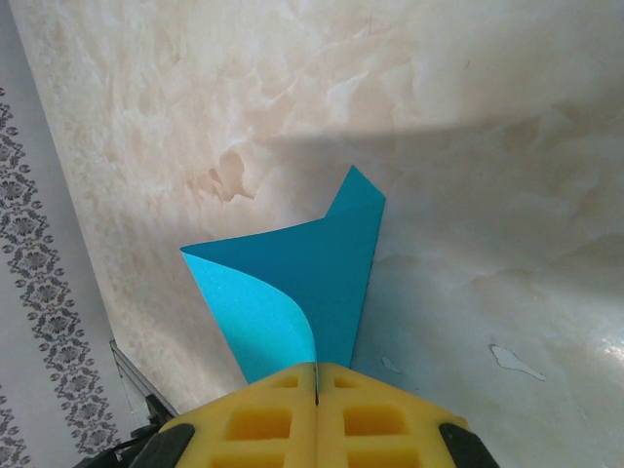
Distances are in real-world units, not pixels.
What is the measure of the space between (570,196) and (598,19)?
3.8cm

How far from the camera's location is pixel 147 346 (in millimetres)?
484

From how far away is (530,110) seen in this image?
0.094 meters

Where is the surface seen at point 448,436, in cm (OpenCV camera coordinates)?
(2.2, 3.1, 6.0)

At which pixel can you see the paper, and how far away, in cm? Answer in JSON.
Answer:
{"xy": [318, 268], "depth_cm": 12.0}

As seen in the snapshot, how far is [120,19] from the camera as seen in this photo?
0.264 m

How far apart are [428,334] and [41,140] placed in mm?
712

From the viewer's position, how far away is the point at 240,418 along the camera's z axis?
0.070m

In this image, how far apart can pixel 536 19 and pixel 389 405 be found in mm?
91

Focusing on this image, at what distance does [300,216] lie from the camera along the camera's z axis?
176 mm

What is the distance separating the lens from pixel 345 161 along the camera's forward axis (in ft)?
0.475

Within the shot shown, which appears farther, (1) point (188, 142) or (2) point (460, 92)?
(1) point (188, 142)

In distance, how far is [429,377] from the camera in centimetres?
14.4

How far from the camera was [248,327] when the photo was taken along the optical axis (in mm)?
134

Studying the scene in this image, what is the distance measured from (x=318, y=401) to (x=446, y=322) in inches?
2.93

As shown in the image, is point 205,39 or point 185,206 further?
point 185,206

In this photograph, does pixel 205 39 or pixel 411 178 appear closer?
pixel 411 178

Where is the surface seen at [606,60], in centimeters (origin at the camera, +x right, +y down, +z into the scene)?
(6.3, -3.8, 8.1)
